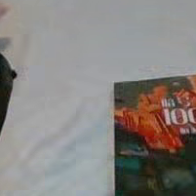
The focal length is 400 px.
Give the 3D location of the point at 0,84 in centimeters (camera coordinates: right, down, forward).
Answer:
(-2.4, -0.3, 9.8)

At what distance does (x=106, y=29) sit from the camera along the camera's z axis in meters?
0.649

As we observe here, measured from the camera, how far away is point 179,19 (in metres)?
0.670

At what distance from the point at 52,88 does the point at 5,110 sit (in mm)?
417

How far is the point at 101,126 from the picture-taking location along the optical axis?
0.452m

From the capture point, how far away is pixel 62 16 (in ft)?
2.287

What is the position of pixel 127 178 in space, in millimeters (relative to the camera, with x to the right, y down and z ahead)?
(27, 76, 389)

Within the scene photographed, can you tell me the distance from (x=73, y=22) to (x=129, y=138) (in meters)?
0.309

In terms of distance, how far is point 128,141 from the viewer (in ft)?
1.396

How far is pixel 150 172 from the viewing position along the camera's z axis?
0.392 m

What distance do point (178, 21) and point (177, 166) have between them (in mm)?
337

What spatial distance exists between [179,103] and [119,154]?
10.2 cm

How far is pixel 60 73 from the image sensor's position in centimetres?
54.6

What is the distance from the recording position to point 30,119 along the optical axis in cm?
46.9

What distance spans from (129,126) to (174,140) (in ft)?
0.171

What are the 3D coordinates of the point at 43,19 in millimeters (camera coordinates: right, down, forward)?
(-96, -136, 688)

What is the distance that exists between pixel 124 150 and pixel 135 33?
26.9cm

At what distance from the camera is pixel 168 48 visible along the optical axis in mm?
594
